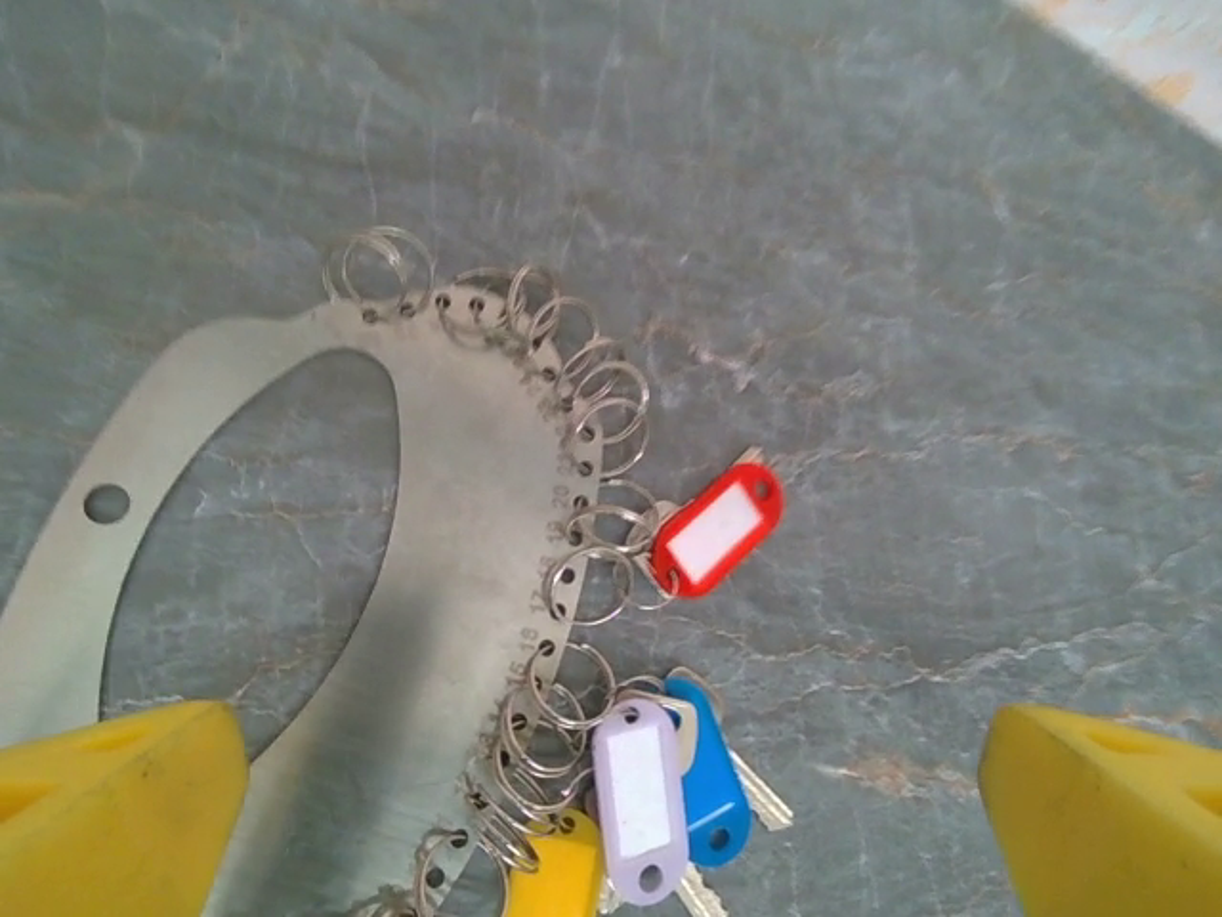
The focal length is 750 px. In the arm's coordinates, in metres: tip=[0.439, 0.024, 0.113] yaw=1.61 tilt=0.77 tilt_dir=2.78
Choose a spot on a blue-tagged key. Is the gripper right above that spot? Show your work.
Blue-tagged key: pixel (715, 797)
Where the gripper would land: (472, 696)
Error right in the picture ≈ 0.063 m
Error up in the picture ≈ -0.026 m
Picture right, in the arm's axes = (cos(yaw), sin(yaw)) = (cos(1.61), sin(1.61)) = (-0.039, 0.999)
Picture up, in the arm's axes = (-sin(yaw), cos(yaw)) = (-0.999, -0.039)
Move = error right × picture right + error up × picture up = 0.063 × (-0.039, 0.999) + (-0.026) × (-0.999, -0.039) = (0.024, 0.064) m
Target = tip + move = (0.439, 0.024) + (0.024, 0.064) = (0.463, 0.088) m
Distance to move = √(0.024² + 0.064²) = 0.068 m
Lined up (within 0.02 m)? 0.068 ≥ 0.02, so no
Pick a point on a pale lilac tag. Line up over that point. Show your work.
Pale lilac tag: pixel (638, 782)
Where the gripper would land: (472, 696)
Error right in the picture ≈ 0.039 m
Error up in the picture ≈ -0.021 m
Picture right, in the arm's axes = (cos(yaw), sin(yaw)) = (cos(1.61), sin(1.61)) = (-0.039, 0.999)
Picture up, in the arm's axes = (-sin(yaw), cos(yaw)) = (-0.999, -0.039)
Move = error right × picture right + error up × picture up = 0.039 × (-0.039, 0.999) + (-0.021) × (-0.999, -0.039) = (0.019, 0.040) m
Target = tip + move = (0.439, 0.024) + (0.019, 0.040) = (0.458, 0.064) m
Distance to move = √(0.019² + 0.040²) = 0.044 m
Lined up already (within 0.02 m)? 0.044 ≥ 0.02, so no
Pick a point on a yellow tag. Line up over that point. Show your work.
Yellow tag: pixel (566, 887)
Where the gripper would land: (472, 696)
Error right in the picture ≈ 0.023 m
Error up in the picture ≈ -0.045 m
Picture right, in the arm's axes = (cos(yaw), sin(yaw)) = (cos(1.61), sin(1.61)) = (-0.039, 0.999)
Picture up, in the arm's axes = (-sin(yaw), cos(yaw)) = (-0.999, -0.039)
Move = error right × picture right + error up × picture up = 0.023 × (-0.039, 0.999) + (-0.045) × (-0.999, -0.039) = (0.044, 0.025) m
Target = tip + move = (0.439, 0.024) + (0.044, 0.025) = (0.483, 0.049) m
Distance to move = √(0.044² + 0.025²) = 0.051 m
Lined up already (within 0.02 m)? 0.051 ≥ 0.02, so no
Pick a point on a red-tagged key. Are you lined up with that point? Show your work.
Red-tagged key: pixel (707, 539)
Where the gripper would land: (472, 696)
Error right in the picture ≈ 0.064 m
Error up in the picture ≈ 0.040 m
Picture right, in the arm's axes = (cos(yaw), sin(yaw)) = (cos(1.61), sin(1.61)) = (-0.039, 0.999)
Picture up, in the arm's axes = (-sin(yaw), cos(yaw)) = (-0.999, -0.039)
Move = error right × picture right + error up × picture up = 0.064 × (-0.039, 0.999) + 0.040 × (-0.999, -0.039) = (-0.042, 0.062) m
Target = tip + move = (0.439, 0.024) + (-0.042, 0.062) = (0.397, 0.086) m
Distance to move = √((-0.042)² + 0.062²) = 0.075 m
Lined up (within 0.02 m)? 0.075 ≥ 0.02, so no
